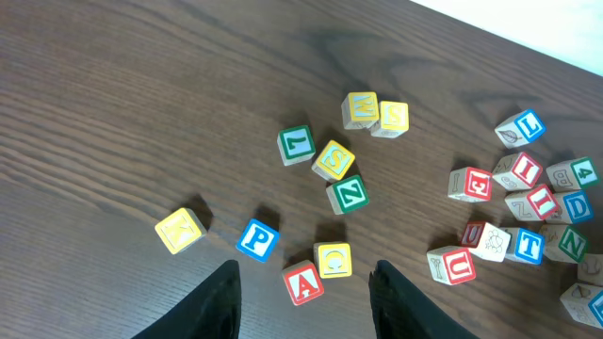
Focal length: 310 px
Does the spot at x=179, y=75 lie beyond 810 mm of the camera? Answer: no
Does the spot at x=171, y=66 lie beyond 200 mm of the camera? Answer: yes
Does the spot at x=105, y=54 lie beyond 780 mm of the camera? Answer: no
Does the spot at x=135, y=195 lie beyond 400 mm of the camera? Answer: no
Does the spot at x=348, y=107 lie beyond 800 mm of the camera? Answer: no
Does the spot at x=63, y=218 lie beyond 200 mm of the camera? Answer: yes
